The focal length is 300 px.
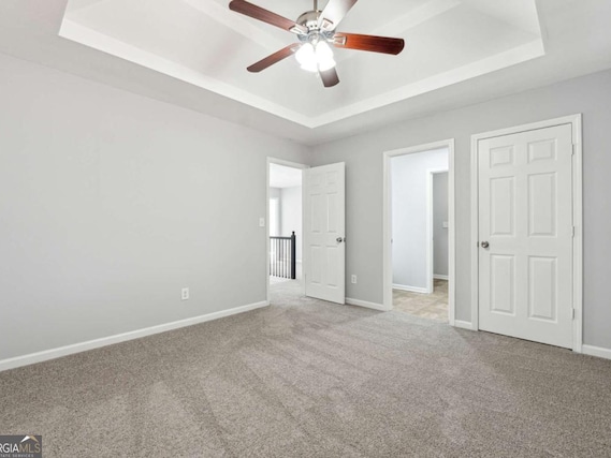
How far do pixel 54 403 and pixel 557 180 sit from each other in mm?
4220

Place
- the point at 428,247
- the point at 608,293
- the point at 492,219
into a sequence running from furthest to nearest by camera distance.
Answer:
the point at 428,247
the point at 492,219
the point at 608,293

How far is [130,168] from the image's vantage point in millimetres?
3054

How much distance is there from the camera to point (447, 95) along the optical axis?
300 centimetres

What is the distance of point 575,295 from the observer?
2.58 meters

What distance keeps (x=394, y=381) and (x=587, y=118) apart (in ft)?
9.08

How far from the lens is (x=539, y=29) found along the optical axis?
2.15 metres

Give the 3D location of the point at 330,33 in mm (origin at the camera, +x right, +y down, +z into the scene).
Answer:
(164, -1272, 1960)

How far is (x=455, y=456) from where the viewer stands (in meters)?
1.43

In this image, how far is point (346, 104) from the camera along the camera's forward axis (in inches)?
144

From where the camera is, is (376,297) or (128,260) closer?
(128,260)

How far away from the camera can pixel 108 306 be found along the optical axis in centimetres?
293

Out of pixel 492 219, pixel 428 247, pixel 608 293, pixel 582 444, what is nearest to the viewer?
pixel 582 444

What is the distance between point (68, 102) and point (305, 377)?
305cm

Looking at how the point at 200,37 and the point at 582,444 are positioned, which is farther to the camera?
the point at 200,37

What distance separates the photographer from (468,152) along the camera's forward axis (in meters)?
3.21

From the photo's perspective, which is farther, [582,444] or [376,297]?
[376,297]

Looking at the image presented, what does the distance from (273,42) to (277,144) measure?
171 cm

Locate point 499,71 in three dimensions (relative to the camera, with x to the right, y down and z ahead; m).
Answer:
(1.66, -1.35, 2.52)

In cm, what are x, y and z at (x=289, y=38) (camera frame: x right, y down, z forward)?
(-14, -174, 275)

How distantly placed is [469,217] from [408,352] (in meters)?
1.60

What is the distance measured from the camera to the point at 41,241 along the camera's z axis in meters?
2.58

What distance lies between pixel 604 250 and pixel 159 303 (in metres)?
4.20
